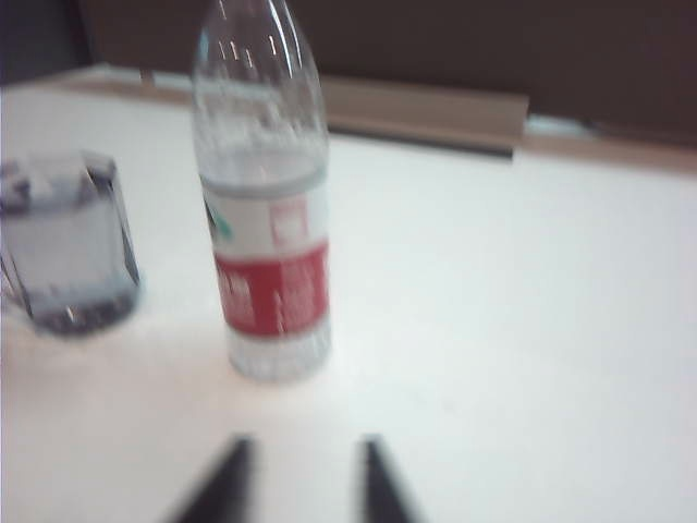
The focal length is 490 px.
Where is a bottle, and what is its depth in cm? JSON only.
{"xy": [267, 218], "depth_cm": 23.1}
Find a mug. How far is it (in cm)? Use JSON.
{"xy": [65, 245], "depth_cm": 28.6}
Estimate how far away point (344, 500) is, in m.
0.229
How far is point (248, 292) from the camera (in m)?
0.252
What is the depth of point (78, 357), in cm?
30.7
